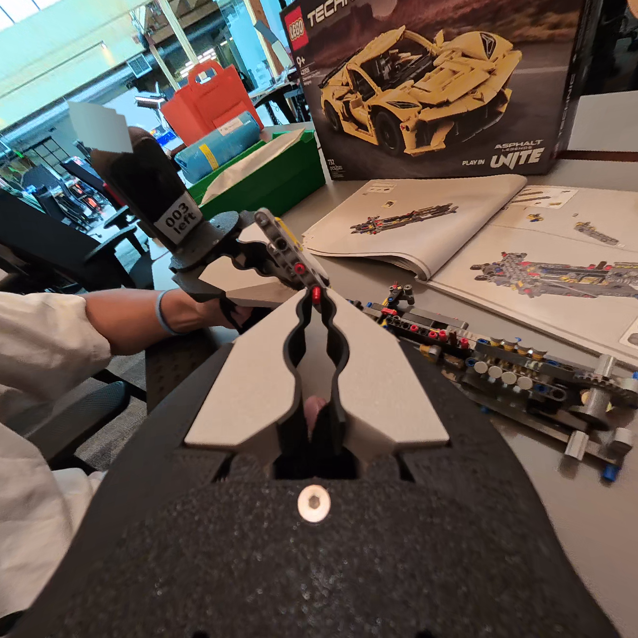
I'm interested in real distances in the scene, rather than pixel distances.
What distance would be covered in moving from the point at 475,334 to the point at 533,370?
0.050m

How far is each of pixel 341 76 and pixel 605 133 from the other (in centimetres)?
36.7

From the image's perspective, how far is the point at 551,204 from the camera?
29.2 cm

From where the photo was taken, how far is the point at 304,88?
1.557 ft

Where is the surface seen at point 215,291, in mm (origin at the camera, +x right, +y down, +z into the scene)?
(-71, -19, 184)

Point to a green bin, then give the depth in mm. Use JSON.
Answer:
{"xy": [262, 179], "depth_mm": 513}

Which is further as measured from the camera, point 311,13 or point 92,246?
point 92,246

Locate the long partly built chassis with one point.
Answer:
(500,366)

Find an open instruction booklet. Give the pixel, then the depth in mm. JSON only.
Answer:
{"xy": [449, 221], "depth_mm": 315}

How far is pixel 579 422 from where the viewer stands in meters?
0.160

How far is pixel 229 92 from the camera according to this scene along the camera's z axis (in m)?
1.182

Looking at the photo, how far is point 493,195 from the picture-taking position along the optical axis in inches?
12.72

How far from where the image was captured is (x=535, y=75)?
28.0 cm

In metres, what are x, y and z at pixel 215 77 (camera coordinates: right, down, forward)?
(-0.435, -1.018, 1.127)

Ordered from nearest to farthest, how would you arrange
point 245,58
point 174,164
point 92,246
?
point 92,246 < point 174,164 < point 245,58

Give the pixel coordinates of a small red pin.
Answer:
[315,293]

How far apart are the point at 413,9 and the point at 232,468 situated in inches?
18.86

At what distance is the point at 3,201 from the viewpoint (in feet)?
3.658

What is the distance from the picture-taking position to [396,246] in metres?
0.314

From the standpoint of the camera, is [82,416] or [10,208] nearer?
[82,416]

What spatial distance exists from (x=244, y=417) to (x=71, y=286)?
3.484m
